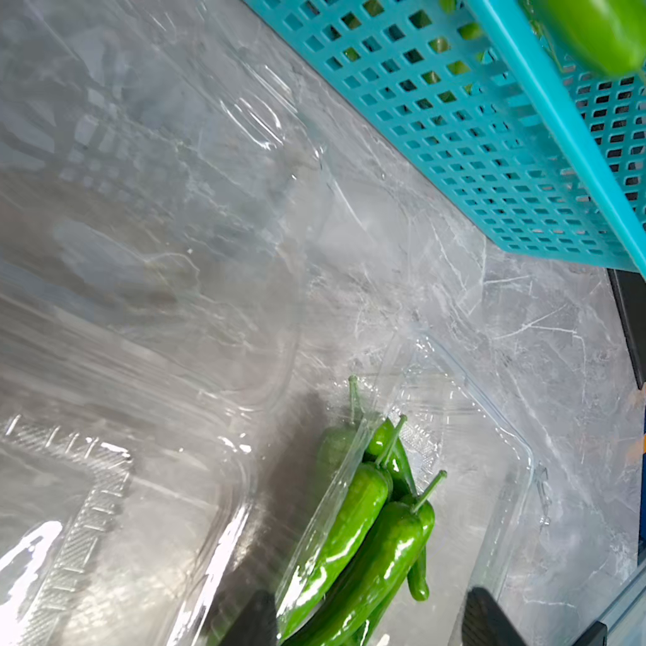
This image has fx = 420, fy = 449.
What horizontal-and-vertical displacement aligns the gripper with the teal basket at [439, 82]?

0.025 m to the right and 0.108 m up, then it's aligned.

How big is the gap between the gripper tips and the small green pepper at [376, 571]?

Around 0.109 m, I'd say.

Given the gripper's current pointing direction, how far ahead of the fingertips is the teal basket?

Roughly 0.130 m ahead of the tips.

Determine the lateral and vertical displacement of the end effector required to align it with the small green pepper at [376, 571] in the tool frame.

The in-plane displacement from the gripper axis to the small green pepper at [376, 571] amounts to 0.001 m to the right and 0.079 m down.

